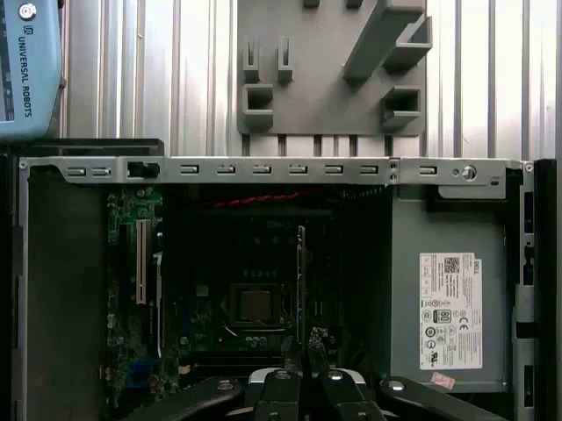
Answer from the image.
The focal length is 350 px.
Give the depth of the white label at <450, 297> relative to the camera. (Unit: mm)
229 mm
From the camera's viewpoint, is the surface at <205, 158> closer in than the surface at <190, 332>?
yes
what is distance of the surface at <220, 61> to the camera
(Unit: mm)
380 mm
